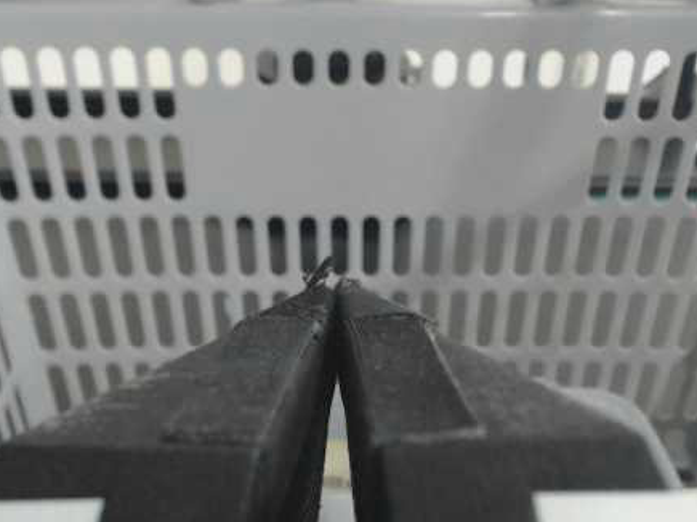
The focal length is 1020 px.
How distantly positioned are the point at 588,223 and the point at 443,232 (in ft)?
0.252

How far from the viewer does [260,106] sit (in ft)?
1.582

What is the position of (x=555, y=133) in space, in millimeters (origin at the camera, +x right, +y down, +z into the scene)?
(100, -62, 492)

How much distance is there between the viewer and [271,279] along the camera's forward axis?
1.724 ft

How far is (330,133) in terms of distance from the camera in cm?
49.0

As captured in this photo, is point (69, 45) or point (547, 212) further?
point (547, 212)

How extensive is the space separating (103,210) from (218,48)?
0.356 feet

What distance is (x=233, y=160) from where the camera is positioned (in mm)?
497

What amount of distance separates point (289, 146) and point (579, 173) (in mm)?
143

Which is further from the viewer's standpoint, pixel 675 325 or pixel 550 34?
pixel 675 325

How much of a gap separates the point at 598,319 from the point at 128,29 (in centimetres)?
28.4

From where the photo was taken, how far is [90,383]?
55.1 centimetres

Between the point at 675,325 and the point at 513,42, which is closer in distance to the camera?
the point at 513,42

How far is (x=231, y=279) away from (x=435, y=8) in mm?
177

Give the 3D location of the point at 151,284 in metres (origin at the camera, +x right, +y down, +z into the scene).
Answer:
(-0.101, 0.012, 0.524)

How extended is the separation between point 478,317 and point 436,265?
41 millimetres

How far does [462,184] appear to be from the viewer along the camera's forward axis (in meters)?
0.506

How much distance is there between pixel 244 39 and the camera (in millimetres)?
448

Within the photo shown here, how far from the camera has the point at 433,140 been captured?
1.616 ft

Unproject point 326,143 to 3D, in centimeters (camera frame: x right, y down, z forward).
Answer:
(-1.1, -5.7, 49.2)

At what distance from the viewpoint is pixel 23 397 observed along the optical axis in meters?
0.539
